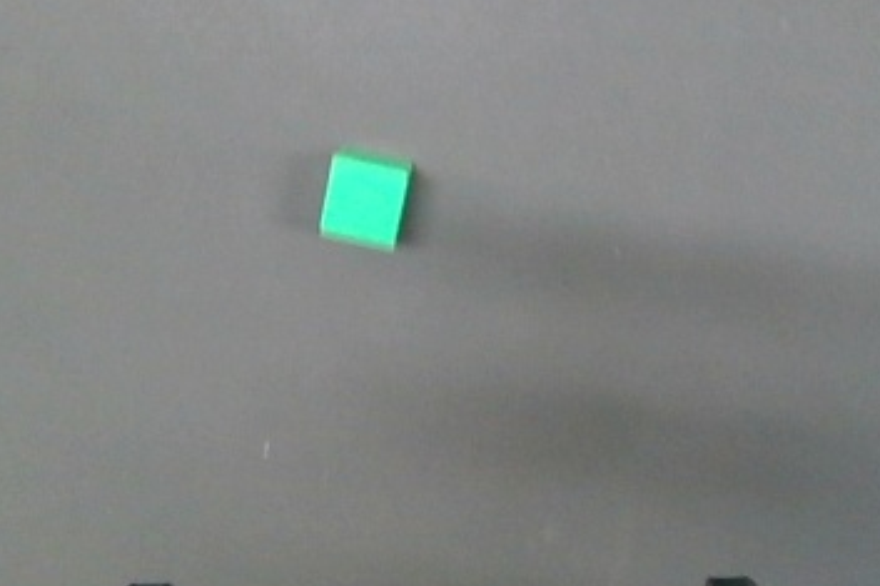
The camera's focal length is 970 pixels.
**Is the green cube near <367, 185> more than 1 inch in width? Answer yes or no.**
yes

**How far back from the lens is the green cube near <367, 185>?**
about 17.5 inches

